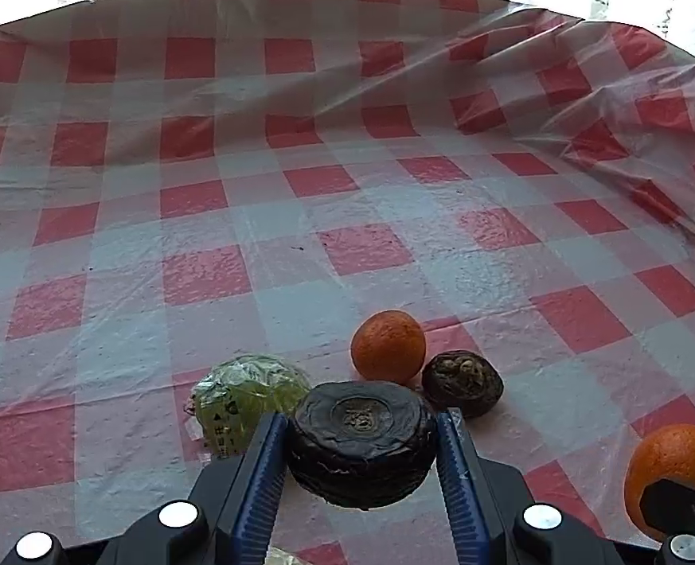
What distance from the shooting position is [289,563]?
142 mm

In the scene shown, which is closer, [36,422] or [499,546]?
[499,546]

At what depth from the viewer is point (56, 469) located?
0.644 ft

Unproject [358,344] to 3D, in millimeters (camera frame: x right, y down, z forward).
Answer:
(6, 31, 243)

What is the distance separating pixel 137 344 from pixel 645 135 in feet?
1.639

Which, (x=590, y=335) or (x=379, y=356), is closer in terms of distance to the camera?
(x=379, y=356)

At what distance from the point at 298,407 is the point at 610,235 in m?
0.374

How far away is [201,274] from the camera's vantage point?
31.8 cm

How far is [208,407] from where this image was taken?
0.197 m

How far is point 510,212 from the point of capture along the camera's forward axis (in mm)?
406

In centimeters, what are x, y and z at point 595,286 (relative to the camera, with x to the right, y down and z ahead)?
(18.2, 0.2, 32.9)

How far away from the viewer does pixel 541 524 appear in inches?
2.85

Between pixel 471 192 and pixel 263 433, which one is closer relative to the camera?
pixel 263 433

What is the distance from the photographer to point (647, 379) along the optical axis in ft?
0.847

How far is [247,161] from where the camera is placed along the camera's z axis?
460mm

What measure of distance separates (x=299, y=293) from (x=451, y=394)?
4.78 inches

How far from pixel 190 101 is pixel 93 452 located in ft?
1.271

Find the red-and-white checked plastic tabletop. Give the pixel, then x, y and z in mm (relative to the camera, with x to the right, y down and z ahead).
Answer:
(283, 220), at (-50, -48, 375)
